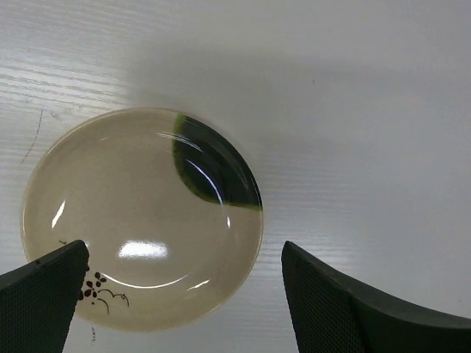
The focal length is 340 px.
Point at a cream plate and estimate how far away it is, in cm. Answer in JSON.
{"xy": [145, 184], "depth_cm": 21.4}
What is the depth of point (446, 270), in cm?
27.4
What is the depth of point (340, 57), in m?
0.209
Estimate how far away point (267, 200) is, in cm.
23.3
